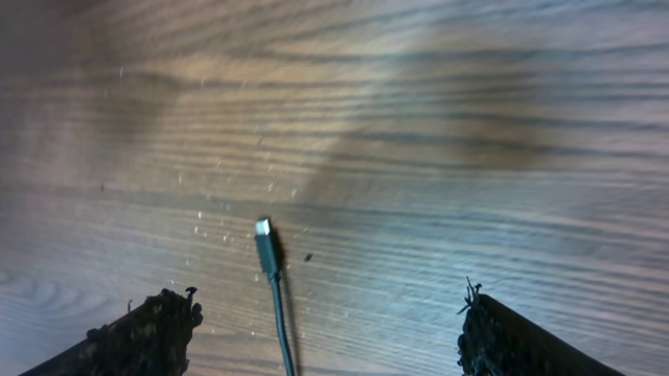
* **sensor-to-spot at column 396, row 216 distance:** 15.0 cm.
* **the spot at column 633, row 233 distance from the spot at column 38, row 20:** 31.0 cm.
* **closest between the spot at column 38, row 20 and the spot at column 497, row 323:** The spot at column 497, row 323.
